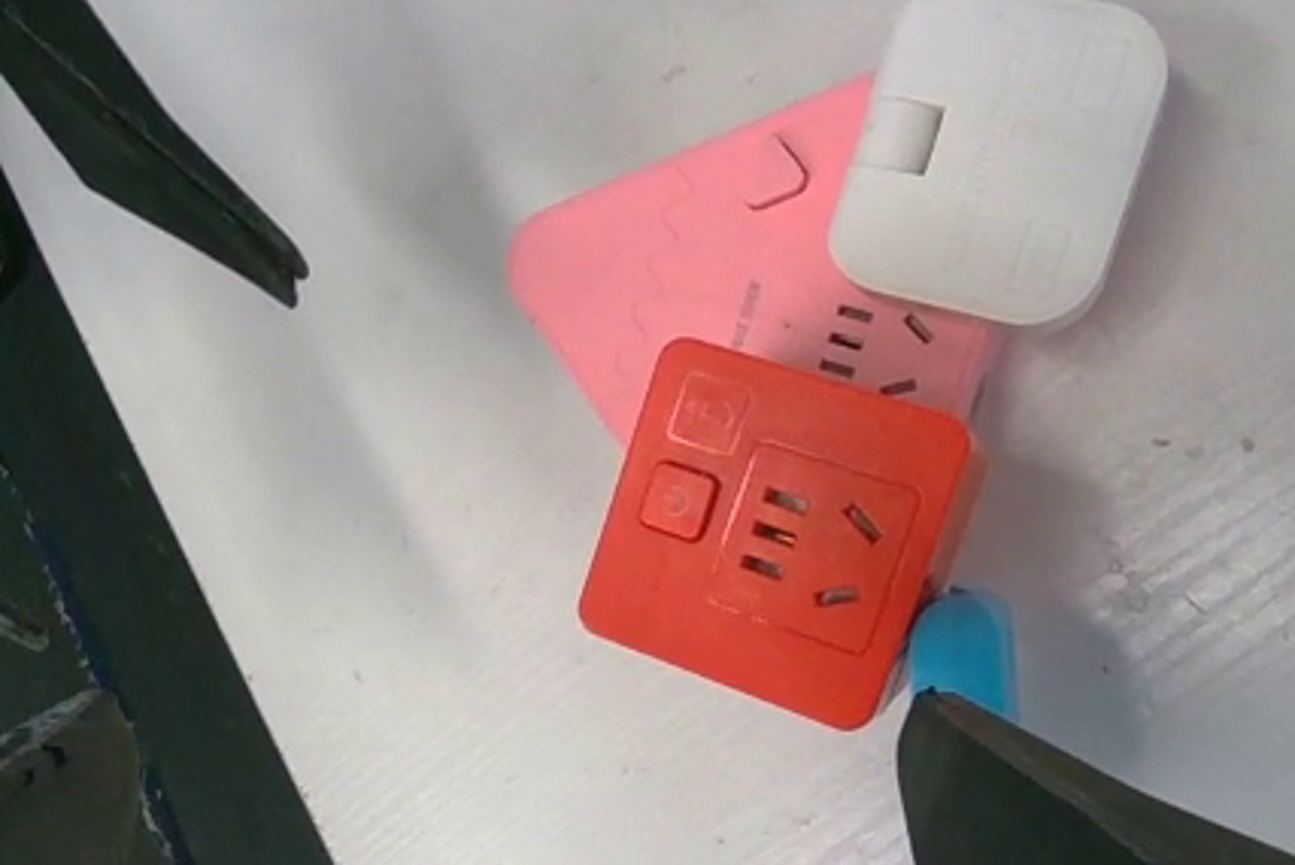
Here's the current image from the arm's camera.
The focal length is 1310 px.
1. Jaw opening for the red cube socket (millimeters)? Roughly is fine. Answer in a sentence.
Width-wise, the red cube socket comes in at 59 mm.
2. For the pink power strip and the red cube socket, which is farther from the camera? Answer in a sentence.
Seen from the camera, of the pink power strip and the red cube socket the further one is the pink power strip.
